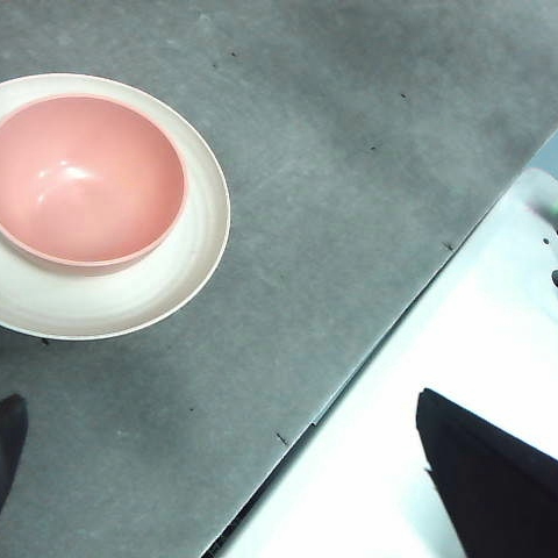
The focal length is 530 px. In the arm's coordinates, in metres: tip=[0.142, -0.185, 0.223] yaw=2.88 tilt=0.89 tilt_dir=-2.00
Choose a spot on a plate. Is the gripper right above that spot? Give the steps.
Plate: at (30, 295)
Where the gripper would land: (151, 509)
Offset right in the picture ≈ -0.083 m
Offset up in the picture ≈ 0.117 m
Picture right, in the arm's axes = (cos(yaw), sin(yaw)) = (cos(2.88), sin(2.88)) = (-0.966, 0.259)
Picture up, in the arm's axes = (-sin(yaw), cos(yaw)) = (-0.259, -0.966)
Move = offset right * picture right + offset up * picture up = -0.083 * (-0.966, 0.259) + 0.117 * (-0.259, -0.966) = (0.050, -0.135) m
Target = tip + move = (0.142, -0.185) + (0.050, -0.135) = (0.192, -0.320) m
Distance to move = sqrt(0.050^2 + (-0.135)^2) = 0.144 m
Lined up (within 0.02 m)? 0.144 >= 0.02, so no
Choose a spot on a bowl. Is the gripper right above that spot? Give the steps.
Bowl: at (81, 179)
Where the gripper would land: (151, 509)
Offset right in the picture ≈ -0.065 m
Offset up in the picture ≈ 0.210 m
Picture right, in the arm's axes = (cos(yaw), sin(yaw)) = (cos(2.88), sin(2.88)) = (-0.966, 0.259)
Picture up, in the arm's axes = (-sin(yaw), cos(yaw)) = (-0.259, -0.966)
Move = offset right * picture right + offset up * picture up = -0.065 * (-0.966, 0.259) + 0.210 * (-0.259, -0.966) = (0.008, -0.220) m
Target = tip + move = (0.142, -0.185) + (0.008, -0.220) = (0.150, -0.405) m
Distance to move = sqrt(0.008^2 + (-0.220)^2) = 0.220 m
Lined up (within 0.02 m)? 0.220 >= 0.02, so no
